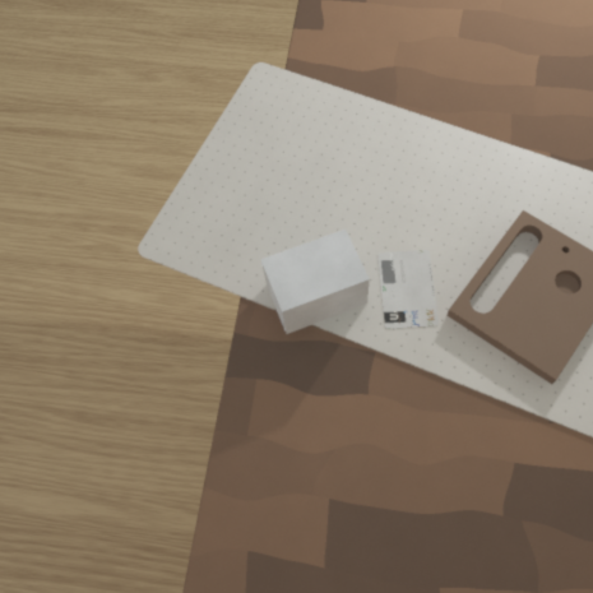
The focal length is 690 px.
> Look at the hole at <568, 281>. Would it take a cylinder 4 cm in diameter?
nope
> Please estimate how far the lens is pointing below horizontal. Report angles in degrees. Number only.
65
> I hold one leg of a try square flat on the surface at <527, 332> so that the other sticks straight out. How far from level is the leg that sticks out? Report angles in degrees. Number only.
90
